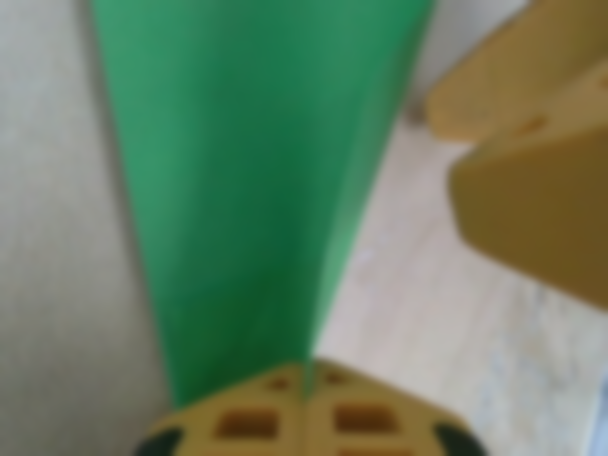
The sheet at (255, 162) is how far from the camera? roughly 0.096 metres
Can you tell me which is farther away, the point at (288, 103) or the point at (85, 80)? the point at (288, 103)
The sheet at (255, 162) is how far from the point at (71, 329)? roughly 0.052 metres
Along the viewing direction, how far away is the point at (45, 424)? roughly 0.071 metres
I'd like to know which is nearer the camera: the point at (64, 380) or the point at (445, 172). the point at (64, 380)
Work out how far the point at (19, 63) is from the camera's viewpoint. roughly 0.069 metres
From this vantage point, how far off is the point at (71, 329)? roughly 0.074 metres
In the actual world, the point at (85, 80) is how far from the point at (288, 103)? roughly 0.046 metres
